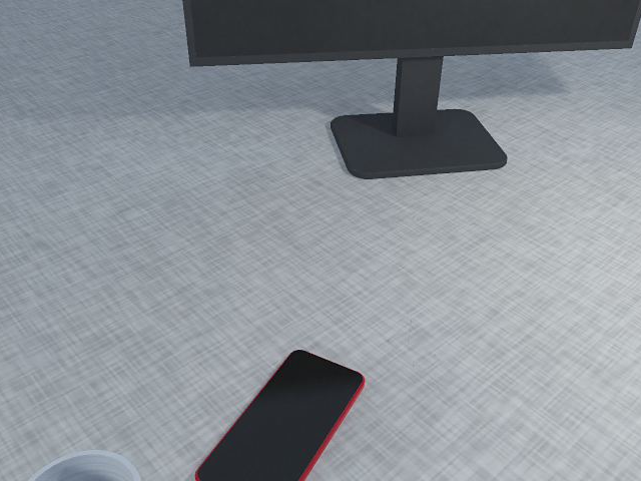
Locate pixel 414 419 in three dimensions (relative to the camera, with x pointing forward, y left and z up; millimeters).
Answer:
(538, -77, -147)

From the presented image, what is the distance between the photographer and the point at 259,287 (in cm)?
67.1

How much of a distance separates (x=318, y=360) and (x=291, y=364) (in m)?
0.024

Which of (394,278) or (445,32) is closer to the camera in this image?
(394,278)

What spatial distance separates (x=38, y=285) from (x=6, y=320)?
0.052 metres

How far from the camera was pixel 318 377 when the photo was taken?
0.563 metres

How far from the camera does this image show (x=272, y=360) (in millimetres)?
590

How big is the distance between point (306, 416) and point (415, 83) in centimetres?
50.7

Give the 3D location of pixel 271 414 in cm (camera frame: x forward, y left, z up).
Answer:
(53.2, 3.9, -13.9)

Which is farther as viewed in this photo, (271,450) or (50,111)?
(50,111)

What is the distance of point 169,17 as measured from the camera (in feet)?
4.375

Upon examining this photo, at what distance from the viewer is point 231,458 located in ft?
1.637

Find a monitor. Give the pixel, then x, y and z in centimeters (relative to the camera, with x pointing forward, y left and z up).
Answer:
[417, 63], at (85.5, -12.6, 23.0)

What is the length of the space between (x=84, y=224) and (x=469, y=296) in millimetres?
431

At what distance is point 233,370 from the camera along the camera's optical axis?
0.581 meters

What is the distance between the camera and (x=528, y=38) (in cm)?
84.9

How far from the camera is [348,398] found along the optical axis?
545 millimetres

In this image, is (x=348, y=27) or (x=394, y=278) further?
(x=348, y=27)
